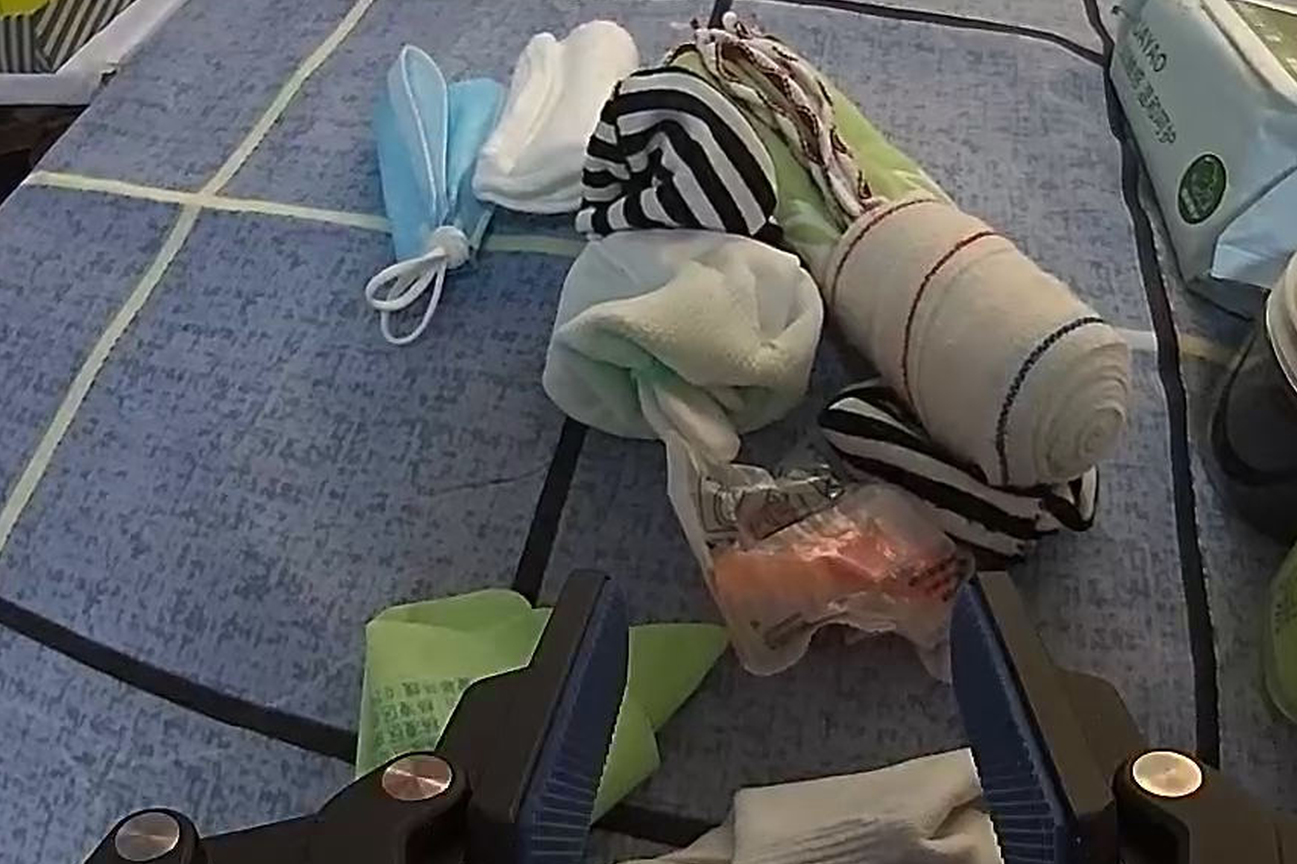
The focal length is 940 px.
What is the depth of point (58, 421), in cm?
22.0
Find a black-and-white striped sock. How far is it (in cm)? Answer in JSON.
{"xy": [866, 427], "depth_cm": 21.5}
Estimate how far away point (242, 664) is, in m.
0.18
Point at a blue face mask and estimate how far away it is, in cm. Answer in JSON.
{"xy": [427, 125], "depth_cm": 26.7}
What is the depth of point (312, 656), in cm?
18.9
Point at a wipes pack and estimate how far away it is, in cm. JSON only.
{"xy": [1271, 132], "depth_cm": 25.1}
